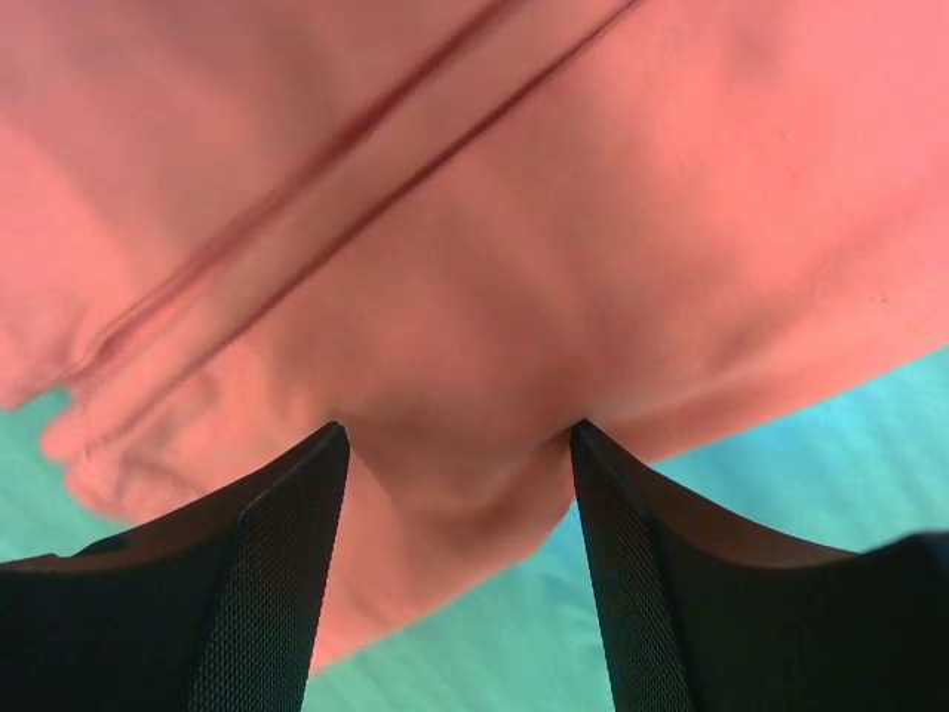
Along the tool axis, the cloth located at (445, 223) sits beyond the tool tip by 25 mm.
